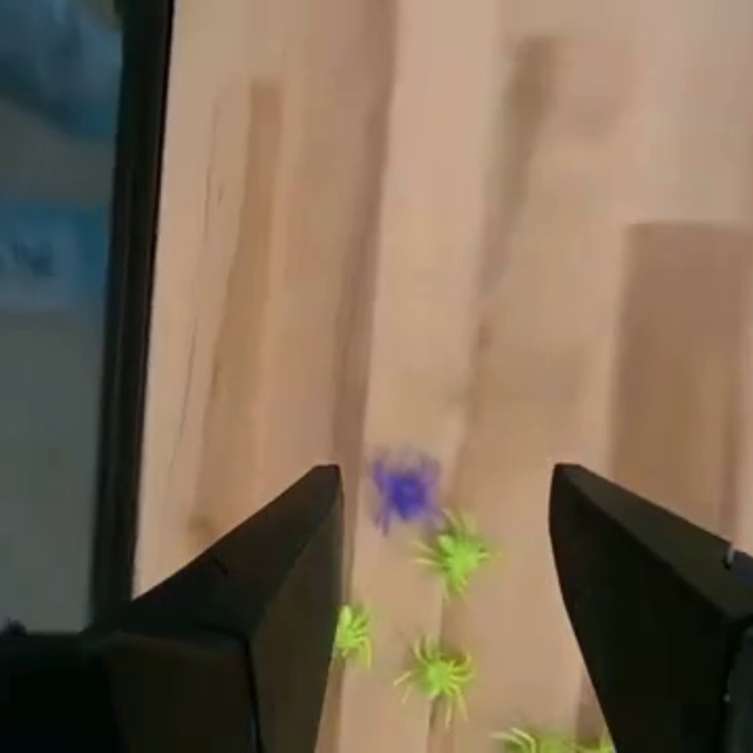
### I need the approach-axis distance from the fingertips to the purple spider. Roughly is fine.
~13 centimetres.

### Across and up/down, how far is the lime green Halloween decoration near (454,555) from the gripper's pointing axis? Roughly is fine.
1 centimetre to the right and 9 centimetres down.

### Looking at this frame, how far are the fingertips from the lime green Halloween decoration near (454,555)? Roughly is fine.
~15 centimetres.

